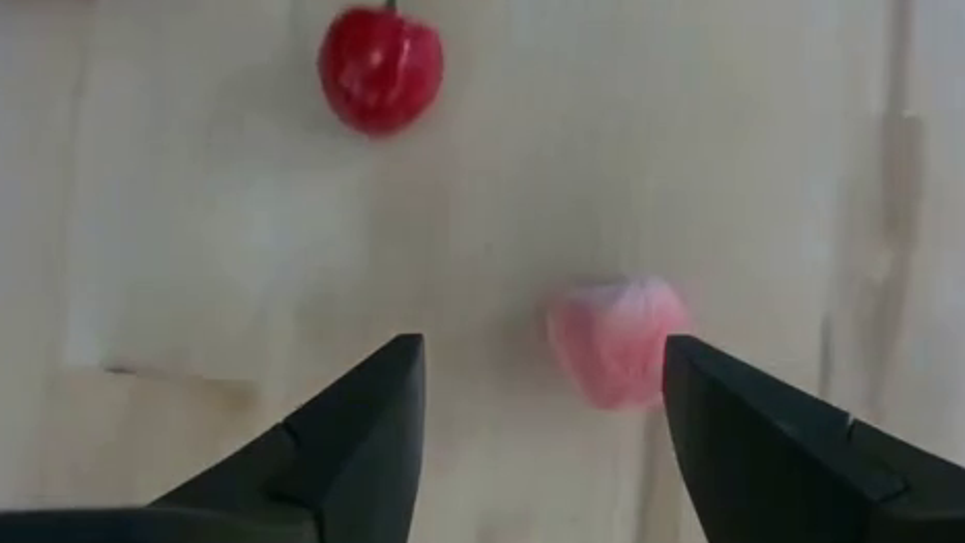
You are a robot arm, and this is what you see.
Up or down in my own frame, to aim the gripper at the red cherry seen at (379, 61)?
Up
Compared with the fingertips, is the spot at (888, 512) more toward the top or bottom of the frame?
Bottom
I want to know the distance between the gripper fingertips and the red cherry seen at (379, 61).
Approximately 0.07m
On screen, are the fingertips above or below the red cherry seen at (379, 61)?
Below
